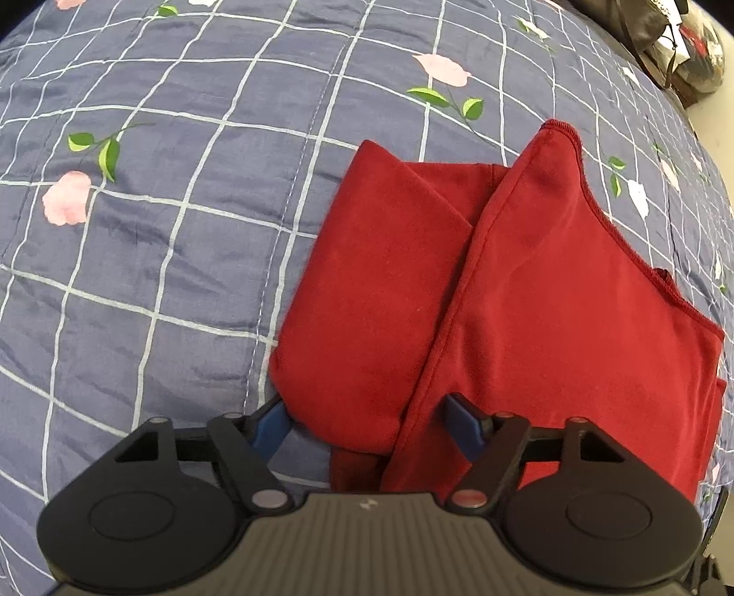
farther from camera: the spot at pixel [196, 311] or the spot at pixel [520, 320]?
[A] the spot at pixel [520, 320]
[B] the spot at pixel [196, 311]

[A]

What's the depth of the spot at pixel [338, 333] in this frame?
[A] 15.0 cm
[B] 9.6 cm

[A]

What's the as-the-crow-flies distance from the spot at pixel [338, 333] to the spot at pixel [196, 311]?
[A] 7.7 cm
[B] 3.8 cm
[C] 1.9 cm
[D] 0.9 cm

[A]

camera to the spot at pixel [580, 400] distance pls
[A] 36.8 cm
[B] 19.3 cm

[B]

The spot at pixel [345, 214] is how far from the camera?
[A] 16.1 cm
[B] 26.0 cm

[A]

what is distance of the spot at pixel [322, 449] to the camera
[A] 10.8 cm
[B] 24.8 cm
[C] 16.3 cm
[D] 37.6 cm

[C]

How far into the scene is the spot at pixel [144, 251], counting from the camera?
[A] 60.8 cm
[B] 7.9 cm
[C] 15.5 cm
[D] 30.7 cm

[C]

